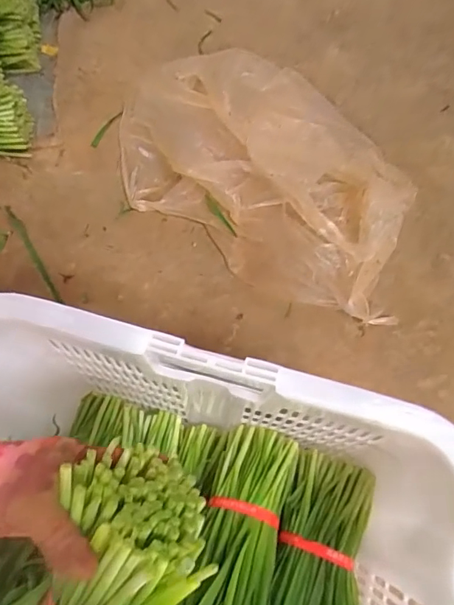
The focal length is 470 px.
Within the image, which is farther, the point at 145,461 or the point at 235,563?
the point at 235,563

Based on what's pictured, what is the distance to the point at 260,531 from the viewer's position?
0.49 meters

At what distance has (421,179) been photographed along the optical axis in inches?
34.34

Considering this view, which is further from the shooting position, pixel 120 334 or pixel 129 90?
pixel 129 90

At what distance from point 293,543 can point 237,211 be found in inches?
19.92

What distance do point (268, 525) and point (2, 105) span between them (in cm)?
77.6

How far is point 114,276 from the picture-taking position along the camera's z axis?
0.80 m

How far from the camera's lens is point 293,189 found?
0.77 meters

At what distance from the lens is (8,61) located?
2.960ft

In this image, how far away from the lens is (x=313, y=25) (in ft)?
3.37

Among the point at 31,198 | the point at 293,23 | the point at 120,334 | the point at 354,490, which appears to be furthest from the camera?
the point at 293,23

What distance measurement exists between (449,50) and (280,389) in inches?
41.15

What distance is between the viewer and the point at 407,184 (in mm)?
833

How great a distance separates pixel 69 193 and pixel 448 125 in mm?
742

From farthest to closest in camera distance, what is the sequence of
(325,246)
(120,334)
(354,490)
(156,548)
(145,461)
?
(325,246), (354,490), (120,334), (145,461), (156,548)

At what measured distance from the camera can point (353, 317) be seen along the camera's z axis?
0.76 m

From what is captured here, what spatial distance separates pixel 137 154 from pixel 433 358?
61.2 cm

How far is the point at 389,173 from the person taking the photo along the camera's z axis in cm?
82.2

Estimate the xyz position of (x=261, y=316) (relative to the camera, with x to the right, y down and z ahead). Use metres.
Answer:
(0.057, 0.022, 0.771)

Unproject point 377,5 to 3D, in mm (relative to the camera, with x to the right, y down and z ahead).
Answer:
(335, -661, 1053)

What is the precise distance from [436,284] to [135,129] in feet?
1.96

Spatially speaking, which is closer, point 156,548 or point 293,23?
point 156,548

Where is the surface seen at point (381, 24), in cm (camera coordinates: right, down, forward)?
(33.8, -61.0, 103.7)
